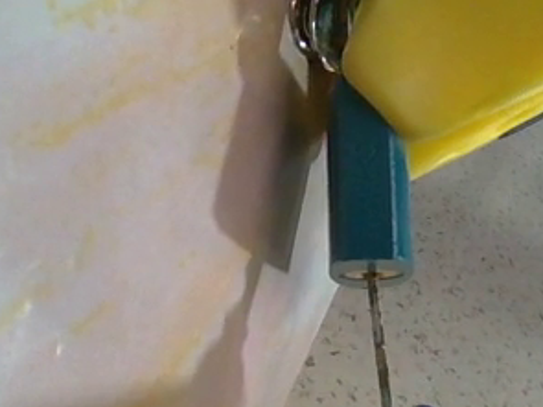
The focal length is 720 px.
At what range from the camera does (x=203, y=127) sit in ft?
0.245

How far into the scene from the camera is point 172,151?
0.070 metres

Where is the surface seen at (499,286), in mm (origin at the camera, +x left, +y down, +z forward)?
(-107, 39, 325)

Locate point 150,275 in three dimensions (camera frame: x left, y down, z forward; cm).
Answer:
(1.1, 0.7, 6.8)

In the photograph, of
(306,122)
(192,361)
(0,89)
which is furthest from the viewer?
(306,122)

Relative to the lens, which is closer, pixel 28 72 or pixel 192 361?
pixel 28 72

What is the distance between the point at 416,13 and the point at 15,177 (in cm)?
5.0

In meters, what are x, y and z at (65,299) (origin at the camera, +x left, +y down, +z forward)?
(0.015, 0.007, 0.058)

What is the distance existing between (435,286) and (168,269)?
25.1 centimetres

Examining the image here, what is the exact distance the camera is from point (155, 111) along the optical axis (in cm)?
6.7

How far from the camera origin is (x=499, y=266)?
1.111 ft

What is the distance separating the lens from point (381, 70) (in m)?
0.085

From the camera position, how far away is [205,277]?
0.077 meters

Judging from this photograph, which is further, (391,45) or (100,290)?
(391,45)

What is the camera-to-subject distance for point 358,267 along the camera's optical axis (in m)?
0.086

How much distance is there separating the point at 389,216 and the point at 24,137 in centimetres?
4.5

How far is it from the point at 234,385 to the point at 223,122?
3.3 cm

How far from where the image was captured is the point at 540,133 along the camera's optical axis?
19.02 inches

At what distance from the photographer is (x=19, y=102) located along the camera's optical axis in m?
0.053

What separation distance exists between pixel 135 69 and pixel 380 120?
1.37 inches

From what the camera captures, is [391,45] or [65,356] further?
[391,45]

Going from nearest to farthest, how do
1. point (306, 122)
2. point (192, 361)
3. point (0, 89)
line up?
1. point (0, 89)
2. point (192, 361)
3. point (306, 122)

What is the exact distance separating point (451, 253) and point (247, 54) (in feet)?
0.877
